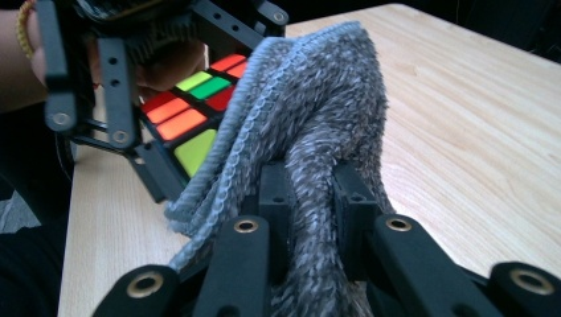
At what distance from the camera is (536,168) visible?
258 mm

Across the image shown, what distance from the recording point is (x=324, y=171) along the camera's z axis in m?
0.089

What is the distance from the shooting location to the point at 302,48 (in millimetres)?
96

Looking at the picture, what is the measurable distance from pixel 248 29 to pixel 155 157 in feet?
0.248

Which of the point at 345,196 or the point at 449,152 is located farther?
the point at 449,152

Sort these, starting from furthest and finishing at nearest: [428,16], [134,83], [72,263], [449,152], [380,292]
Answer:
[428,16], [449,152], [72,263], [134,83], [380,292]

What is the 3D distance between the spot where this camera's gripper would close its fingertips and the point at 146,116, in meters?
0.071

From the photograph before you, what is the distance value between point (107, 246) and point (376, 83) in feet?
0.734

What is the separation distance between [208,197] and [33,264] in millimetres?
297

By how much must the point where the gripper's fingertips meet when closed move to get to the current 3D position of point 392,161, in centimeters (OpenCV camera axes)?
(9.7, -0.3, 15.9)

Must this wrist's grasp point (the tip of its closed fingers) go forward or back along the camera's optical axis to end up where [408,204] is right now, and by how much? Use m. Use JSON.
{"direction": "forward", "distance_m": 0.124}

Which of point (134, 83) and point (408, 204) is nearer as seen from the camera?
point (134, 83)

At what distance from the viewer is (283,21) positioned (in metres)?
0.148

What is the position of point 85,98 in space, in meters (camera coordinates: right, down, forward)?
(-0.084, -0.026, 0.123)

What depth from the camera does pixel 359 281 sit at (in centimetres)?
8.1

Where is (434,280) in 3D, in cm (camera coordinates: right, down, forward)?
(2.8, 2.2, 5.2)

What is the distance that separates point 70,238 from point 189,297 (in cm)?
21.9

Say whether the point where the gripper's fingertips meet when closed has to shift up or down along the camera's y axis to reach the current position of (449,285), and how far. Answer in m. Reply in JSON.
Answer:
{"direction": "down", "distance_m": 0.016}

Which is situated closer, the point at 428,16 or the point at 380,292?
the point at 380,292

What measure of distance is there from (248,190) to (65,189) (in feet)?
1.298

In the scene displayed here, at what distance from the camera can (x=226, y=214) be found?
8.5 cm

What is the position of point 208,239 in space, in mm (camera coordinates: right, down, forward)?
(-21, 24, 83)

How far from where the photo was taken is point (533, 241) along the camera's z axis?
0.683 ft

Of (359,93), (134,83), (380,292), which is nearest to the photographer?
(380,292)

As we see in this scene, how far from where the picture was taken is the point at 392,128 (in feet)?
1.002

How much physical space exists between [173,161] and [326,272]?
2.87 inches

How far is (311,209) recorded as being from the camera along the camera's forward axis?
83mm
